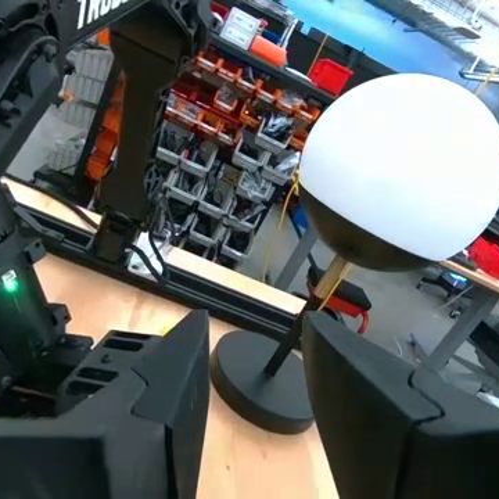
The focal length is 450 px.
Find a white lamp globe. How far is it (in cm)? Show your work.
Pixel: (404, 161)
Edge pixels: (404, 74), (404, 269)
Size in the image = 269 - 74 = 195 px
True size ≈ 18.5 cm
Depth = focal length × true size / size in the image = 450 × 18.5 / 195 = 42.7 cm
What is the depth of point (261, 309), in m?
0.708
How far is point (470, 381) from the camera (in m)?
2.894
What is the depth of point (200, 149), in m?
2.198
